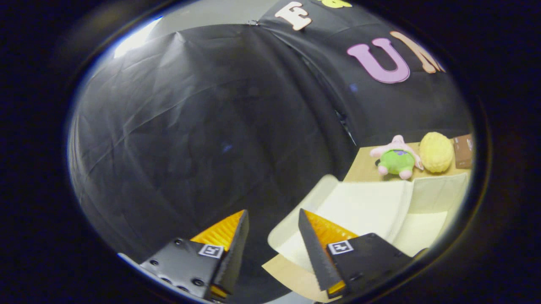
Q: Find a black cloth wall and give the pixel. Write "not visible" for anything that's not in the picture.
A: (211, 126)
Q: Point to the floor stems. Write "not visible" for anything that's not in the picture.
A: not visible
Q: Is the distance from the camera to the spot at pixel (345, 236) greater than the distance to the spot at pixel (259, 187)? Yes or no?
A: No
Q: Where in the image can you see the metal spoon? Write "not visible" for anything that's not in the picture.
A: not visible
